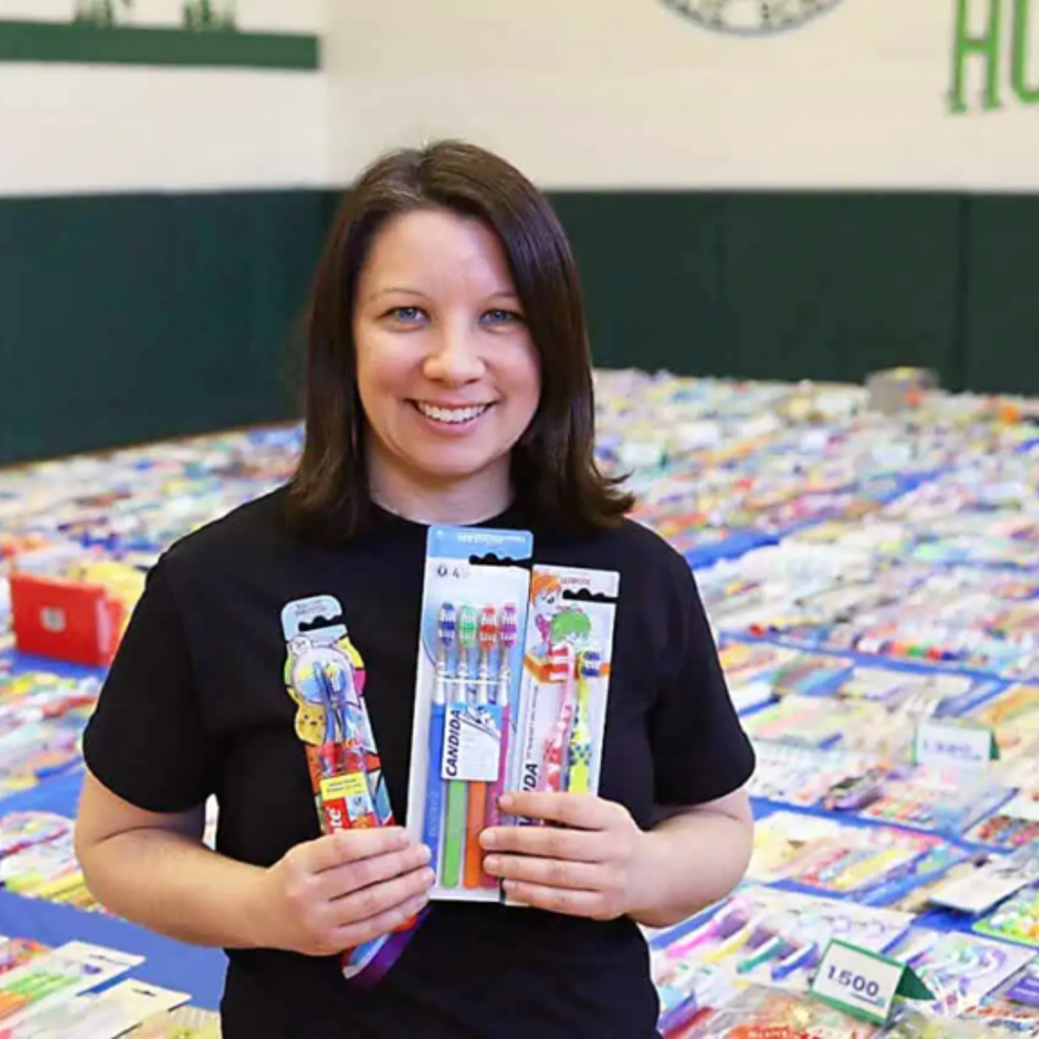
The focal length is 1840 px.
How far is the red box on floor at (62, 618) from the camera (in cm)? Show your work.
Edges: (9, 607), (124, 627)
Physical size ≈ 28.9 cm
Size in the image = √((124 - 9)² + (627 - 607)²) = 117 px
Distance from the camera = focal length × physical size / size in the image = 1840 × 28.9 / 117 = 454.5 cm
